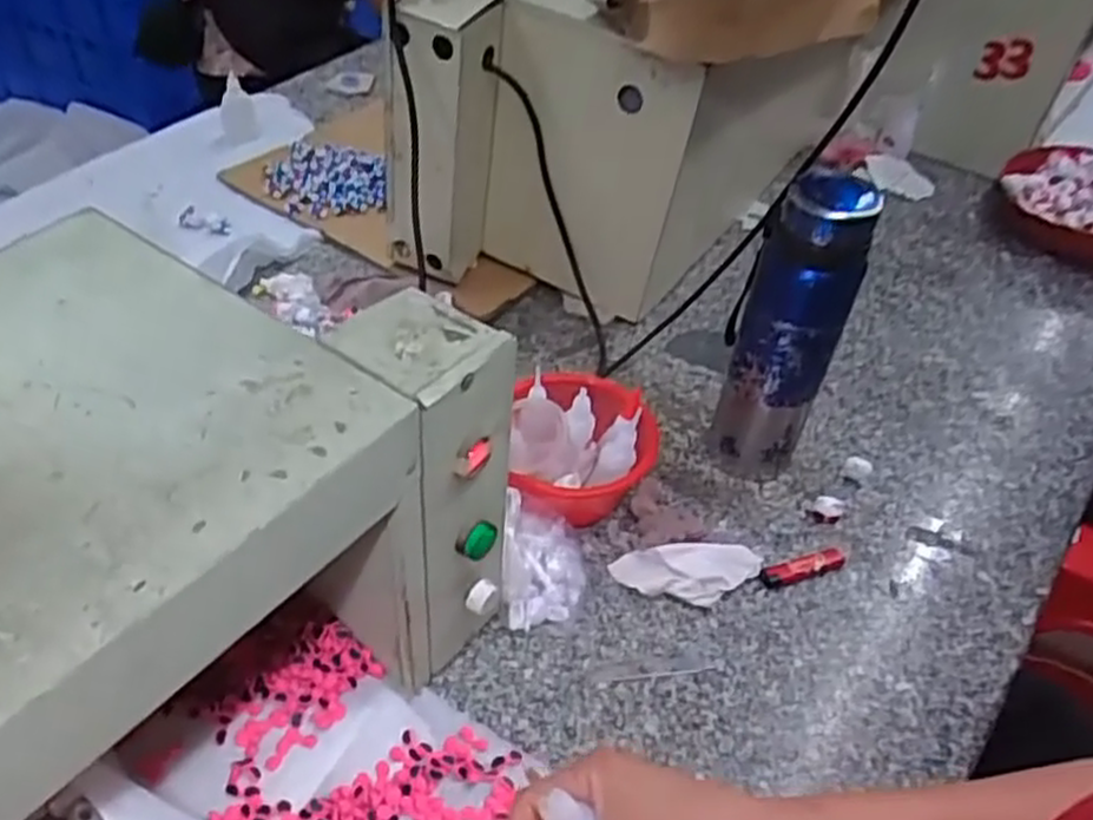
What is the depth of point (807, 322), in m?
0.72
